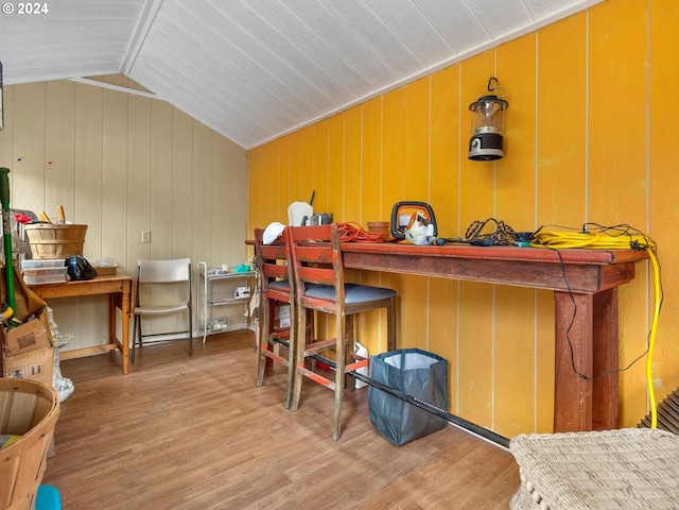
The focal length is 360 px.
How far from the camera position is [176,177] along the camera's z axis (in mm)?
3359

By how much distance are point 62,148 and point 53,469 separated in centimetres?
241

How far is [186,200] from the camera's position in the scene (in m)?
3.42

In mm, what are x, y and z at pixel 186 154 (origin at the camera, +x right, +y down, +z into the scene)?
(-1469, -961, 3402)

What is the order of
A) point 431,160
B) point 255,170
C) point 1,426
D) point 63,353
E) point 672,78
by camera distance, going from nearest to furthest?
point 1,426
point 672,78
point 431,160
point 63,353
point 255,170

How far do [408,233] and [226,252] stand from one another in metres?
2.62

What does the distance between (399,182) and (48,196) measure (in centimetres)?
271

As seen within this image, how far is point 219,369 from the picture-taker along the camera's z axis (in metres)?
2.63

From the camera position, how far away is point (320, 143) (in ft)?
8.96

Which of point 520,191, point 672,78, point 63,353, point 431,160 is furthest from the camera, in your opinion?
point 63,353

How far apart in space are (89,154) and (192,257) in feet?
3.91

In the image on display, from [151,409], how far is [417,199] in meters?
1.92

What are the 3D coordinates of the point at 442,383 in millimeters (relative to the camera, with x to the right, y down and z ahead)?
(521, 644, 1788)

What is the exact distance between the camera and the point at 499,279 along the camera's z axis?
1.11 meters

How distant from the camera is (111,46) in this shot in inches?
101

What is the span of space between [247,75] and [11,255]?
177 cm

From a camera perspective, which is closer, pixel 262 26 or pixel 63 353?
pixel 262 26

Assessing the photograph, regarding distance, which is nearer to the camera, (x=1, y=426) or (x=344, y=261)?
(x=1, y=426)

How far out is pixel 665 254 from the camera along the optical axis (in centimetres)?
122

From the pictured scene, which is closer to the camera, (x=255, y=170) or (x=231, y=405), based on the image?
(x=231, y=405)

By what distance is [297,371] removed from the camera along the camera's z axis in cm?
193

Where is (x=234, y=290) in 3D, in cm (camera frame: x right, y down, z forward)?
(-106, 36, 360)

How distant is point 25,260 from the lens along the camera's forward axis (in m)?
2.17
